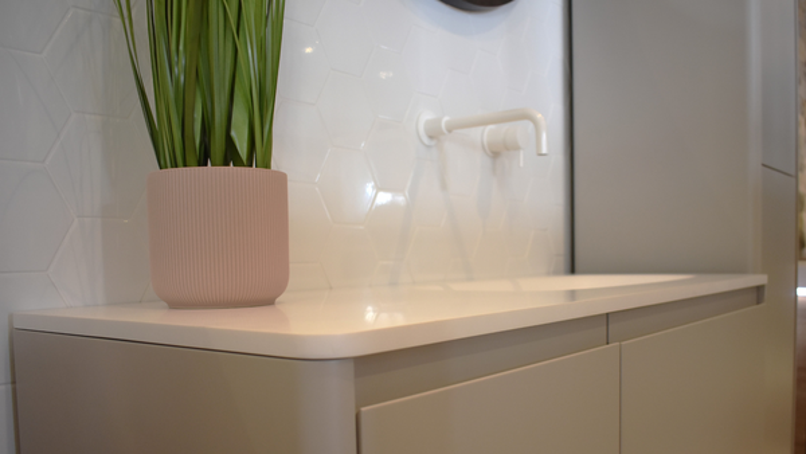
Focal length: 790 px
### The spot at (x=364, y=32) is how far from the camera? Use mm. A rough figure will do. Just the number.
1183

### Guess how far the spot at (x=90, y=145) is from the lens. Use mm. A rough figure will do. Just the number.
884

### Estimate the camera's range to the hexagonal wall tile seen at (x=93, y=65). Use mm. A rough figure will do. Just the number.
889

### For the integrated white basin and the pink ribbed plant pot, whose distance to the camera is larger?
integrated white basin

